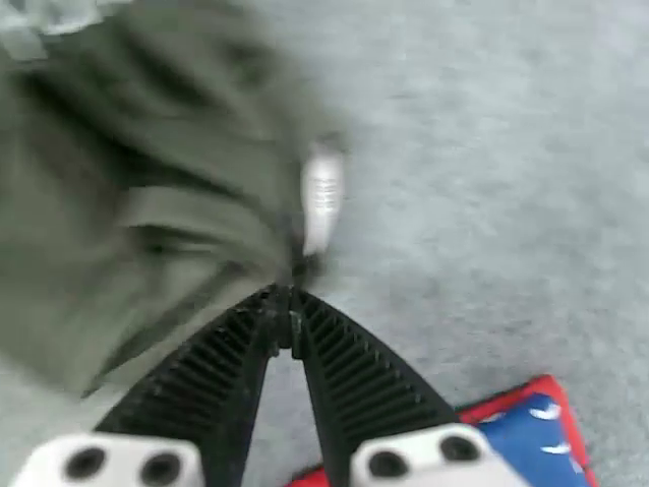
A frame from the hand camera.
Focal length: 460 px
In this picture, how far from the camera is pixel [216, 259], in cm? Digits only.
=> 16.4
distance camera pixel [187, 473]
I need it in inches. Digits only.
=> 2.9
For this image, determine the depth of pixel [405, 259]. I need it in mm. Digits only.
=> 194
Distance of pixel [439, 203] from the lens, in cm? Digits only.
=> 18.7
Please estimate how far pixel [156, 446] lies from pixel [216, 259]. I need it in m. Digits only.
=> 0.093
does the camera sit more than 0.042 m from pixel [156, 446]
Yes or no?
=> Yes
